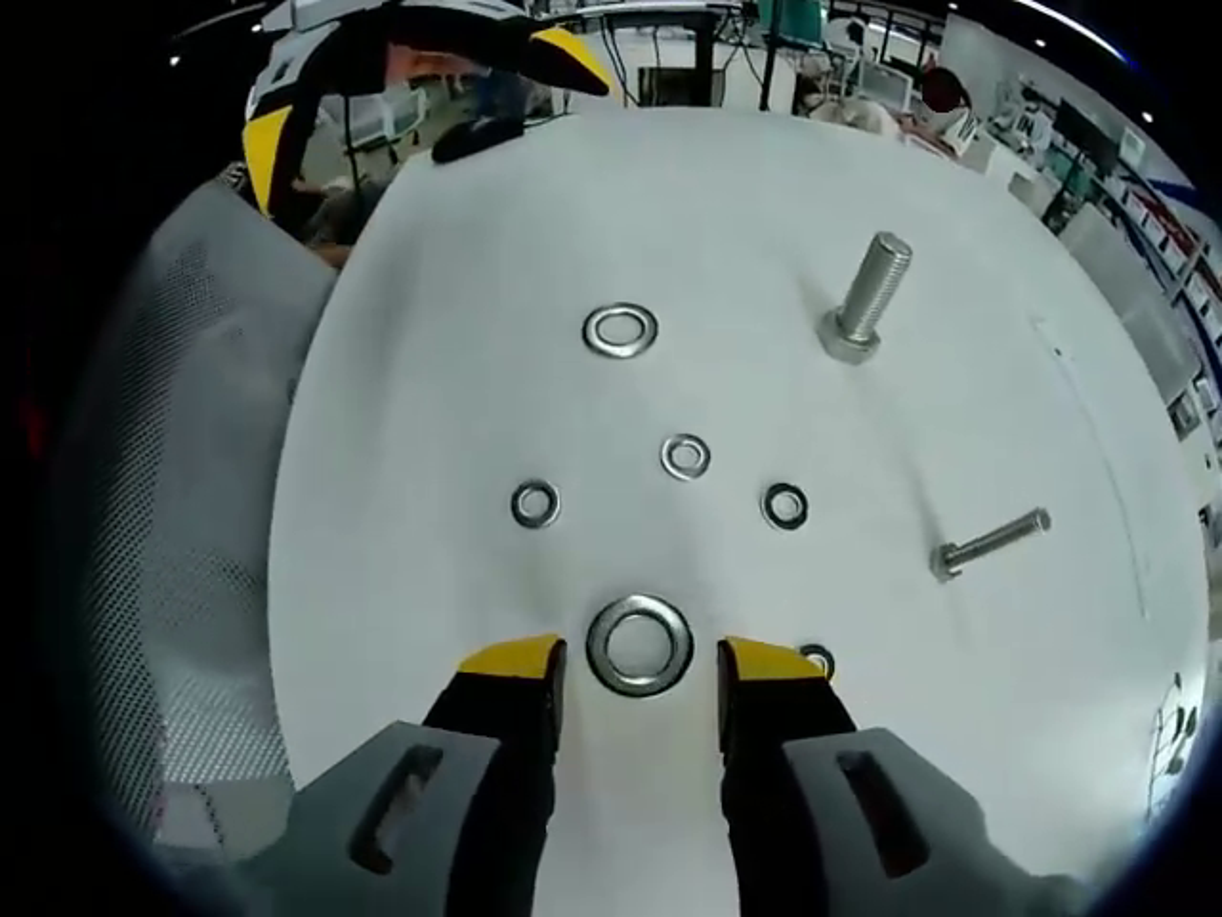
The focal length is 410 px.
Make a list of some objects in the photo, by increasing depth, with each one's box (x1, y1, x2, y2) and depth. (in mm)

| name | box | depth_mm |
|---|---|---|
| silver metal washer | [798, 644, 836, 680] | 118 |
| silver metal washer | [586, 594, 695, 697] | 128 |
| silver metal washer | [760, 481, 810, 531] | 144 |
| silver metal washer | [510, 480, 561, 529] | 145 |
| silver metal washer | [661, 434, 710, 481] | 155 |
| large silver bolt | [817, 231, 913, 365] | 161 |
| silver metal washer | [582, 302, 659, 359] | 181 |

